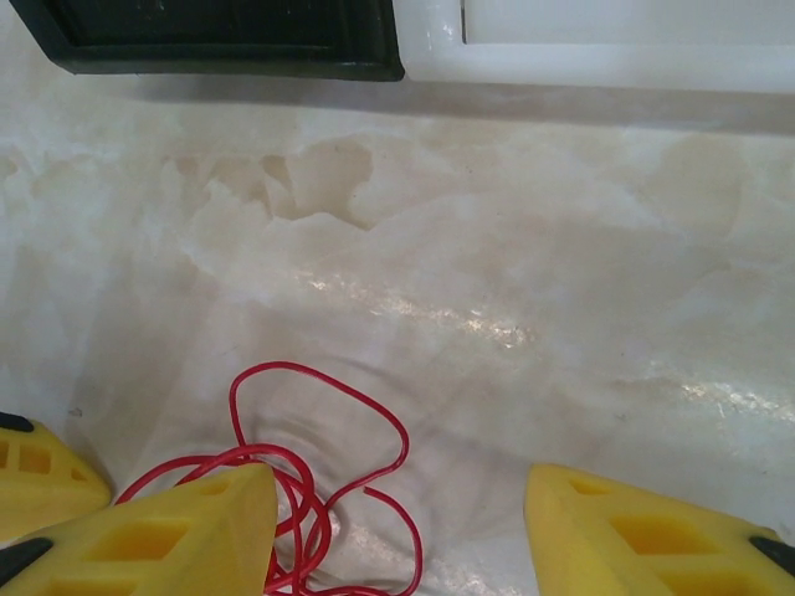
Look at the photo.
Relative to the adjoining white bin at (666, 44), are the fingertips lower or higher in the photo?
Lower.
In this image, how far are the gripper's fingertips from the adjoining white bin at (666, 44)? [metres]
0.097 metres.
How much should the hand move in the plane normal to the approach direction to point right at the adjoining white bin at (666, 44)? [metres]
Right: 0.049 metres, up: 0.077 metres.
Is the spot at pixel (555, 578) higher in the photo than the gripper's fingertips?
No.
